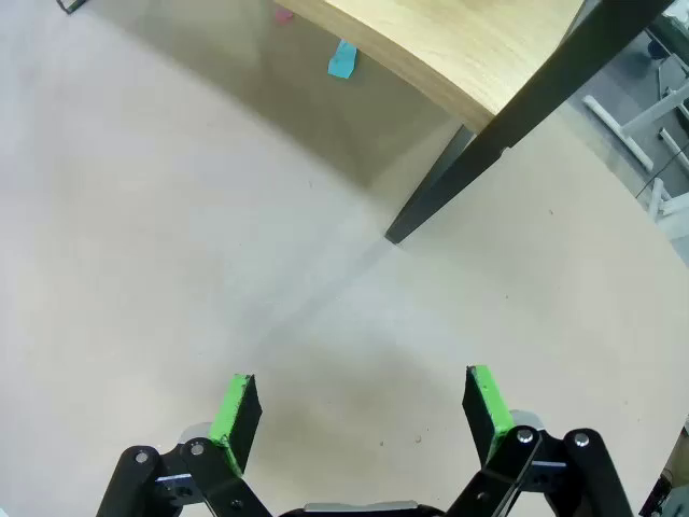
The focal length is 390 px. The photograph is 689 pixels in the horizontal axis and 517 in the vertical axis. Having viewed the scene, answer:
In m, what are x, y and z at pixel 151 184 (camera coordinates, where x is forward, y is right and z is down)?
(0.252, -0.140, -0.060)

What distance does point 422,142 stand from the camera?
0.929 ft

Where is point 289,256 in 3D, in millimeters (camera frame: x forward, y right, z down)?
(257, -37, -7)

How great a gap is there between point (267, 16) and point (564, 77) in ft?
0.972

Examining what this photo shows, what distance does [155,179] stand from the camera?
25.3 cm

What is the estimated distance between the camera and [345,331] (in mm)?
254

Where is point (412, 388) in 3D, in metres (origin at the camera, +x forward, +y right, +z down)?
(0.254, 0.046, 0.083)

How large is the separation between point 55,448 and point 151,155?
0.778 ft

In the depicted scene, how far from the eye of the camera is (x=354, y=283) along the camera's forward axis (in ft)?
0.853

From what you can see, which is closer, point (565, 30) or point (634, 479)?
point (565, 30)

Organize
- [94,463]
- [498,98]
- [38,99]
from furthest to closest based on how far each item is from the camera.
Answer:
[38,99], [94,463], [498,98]

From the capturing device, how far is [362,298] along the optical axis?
25.9 centimetres

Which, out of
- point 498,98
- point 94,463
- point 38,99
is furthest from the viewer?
point 38,99

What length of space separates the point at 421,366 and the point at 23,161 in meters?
0.364

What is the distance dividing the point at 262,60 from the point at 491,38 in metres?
0.219

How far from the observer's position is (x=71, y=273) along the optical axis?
234 mm

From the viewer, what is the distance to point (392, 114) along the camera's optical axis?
0.284 m

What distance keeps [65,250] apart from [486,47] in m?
0.292

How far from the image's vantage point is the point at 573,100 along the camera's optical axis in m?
1.376

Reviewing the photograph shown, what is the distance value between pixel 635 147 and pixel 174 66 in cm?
187.8

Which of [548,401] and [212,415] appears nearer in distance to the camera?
[212,415]

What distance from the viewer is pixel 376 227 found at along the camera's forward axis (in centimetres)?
26.8
